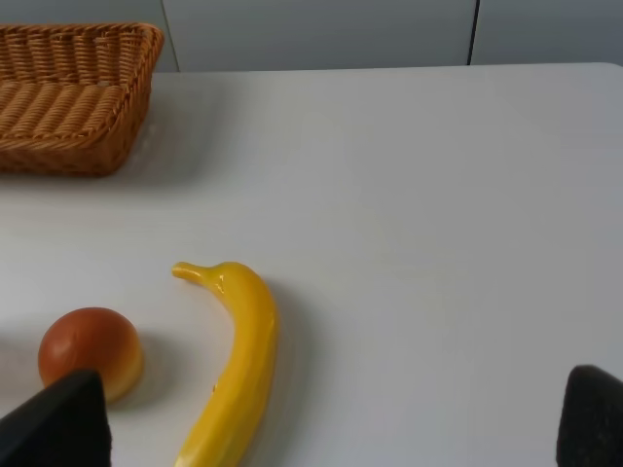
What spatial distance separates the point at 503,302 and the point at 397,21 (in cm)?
45.3

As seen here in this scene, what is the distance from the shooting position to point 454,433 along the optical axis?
383 mm

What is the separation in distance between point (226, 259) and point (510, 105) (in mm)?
337

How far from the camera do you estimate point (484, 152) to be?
1.852ft

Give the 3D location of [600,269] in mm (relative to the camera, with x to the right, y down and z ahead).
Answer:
(224, 28, 467)

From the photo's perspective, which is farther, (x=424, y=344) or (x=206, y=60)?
(x=206, y=60)

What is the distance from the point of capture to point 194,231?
0.51 metres

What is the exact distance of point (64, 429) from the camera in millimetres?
101

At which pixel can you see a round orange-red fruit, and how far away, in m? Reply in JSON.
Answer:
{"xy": [92, 351], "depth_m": 0.382}

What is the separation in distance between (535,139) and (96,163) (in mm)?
410

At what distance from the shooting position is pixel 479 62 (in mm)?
792

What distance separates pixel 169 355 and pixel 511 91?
0.44 metres

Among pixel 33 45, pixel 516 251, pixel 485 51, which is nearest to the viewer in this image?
pixel 516 251

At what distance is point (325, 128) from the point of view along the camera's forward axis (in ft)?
1.95

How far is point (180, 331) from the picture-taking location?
0.44 m

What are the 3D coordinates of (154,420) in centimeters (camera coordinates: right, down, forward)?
(-10.6, 12.4, 39.6)

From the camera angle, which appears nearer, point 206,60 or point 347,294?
point 347,294

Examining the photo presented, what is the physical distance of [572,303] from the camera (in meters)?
0.45
